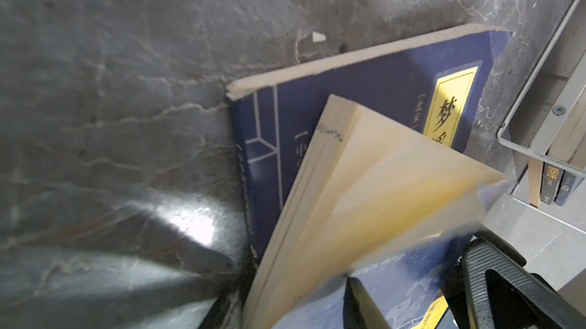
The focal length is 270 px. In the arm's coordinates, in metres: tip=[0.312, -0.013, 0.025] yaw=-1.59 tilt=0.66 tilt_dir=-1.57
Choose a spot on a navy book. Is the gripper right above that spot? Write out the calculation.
Navy book: pixel (417, 79)
Spot straight below the gripper: (291, 300)
Offset right in the image ≈ 0.062 m
Offset up in the image ≈ 0.063 m
Image right, in the arm's axes = (cos(yaw), sin(yaw)) = (cos(-1.59), sin(-1.59)) = (-0.019, -1.000)
Image up, in the arm's axes = (-sin(yaw), cos(yaw)) = (1.000, -0.019)
Move = offset right × image right + offset up × image up = 0.062 × (-0.019, -1.000) + 0.063 × (1.000, -0.019) = (0.062, -0.063) m
New position = tip + move = (0.312, -0.013) + (0.062, -0.063) = (0.374, -0.076) m
Distance to move = √(0.062² + (-0.063)²) = 0.088 m
Lined up (within 0.02 m)? 0.088 ≥ 0.02, so no
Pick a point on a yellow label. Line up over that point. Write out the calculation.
Yellow label: pixel (452, 89)
Spot straight below the gripper: (291, 300)
Offset right in the image ≈ 0.091 m
Offset up in the image ≈ 0.055 m
Image right, in the arm's axes = (cos(yaw), sin(yaw)) = (cos(-1.59), sin(-1.59)) = (-0.019, -1.000)
Image up, in the arm's axes = (-sin(yaw), cos(yaw)) = (1.000, -0.019)
Move = offset right × image right + offset up × image up = 0.091 × (-0.019, -1.000) + 0.055 × (1.000, -0.019) = (0.053, -0.092) m
New position = tip + move = (0.312, -0.013) + (0.053, -0.092) = (0.365, -0.105) m
Distance to move = √(0.053² + (-0.092)²) = 0.106 m
Already lined up (within 0.02 m)? 0.106 ≥ 0.02, so no
